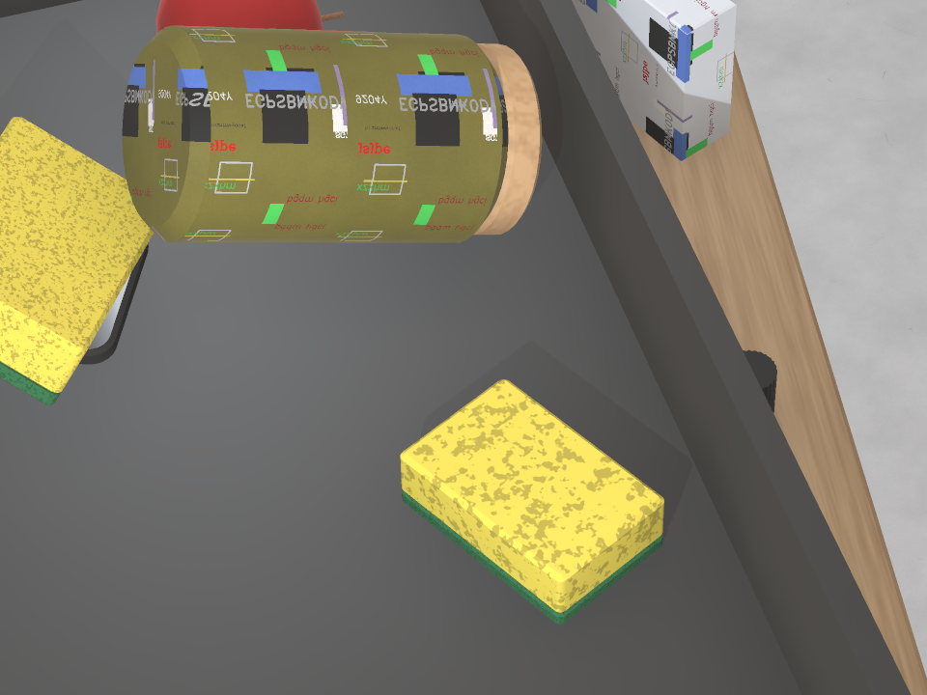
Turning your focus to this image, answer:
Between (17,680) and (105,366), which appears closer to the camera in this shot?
(17,680)

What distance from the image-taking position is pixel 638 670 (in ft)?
4.32

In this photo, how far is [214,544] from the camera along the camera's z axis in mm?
1357

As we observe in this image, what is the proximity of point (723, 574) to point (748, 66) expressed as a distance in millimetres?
1116

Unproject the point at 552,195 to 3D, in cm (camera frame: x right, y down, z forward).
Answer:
(3.6, -6.2, 147.7)

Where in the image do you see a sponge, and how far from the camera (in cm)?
(532, 500), 133.3 cm

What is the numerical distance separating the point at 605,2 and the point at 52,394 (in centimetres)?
29.1

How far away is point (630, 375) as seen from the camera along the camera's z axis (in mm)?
1411

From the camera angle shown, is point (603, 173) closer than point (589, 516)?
No

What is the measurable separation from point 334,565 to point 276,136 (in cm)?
16.2

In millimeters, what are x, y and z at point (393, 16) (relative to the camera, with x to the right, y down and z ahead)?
(-30, -141, 1550)

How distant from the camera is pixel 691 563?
134.8cm

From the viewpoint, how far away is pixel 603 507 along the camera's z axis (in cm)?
133.1

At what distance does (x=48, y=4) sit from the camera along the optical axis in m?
1.55

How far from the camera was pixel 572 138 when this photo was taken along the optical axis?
1451 millimetres

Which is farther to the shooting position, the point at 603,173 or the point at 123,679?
the point at 603,173

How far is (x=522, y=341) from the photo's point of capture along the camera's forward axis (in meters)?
1.42

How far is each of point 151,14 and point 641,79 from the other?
0.722 feet
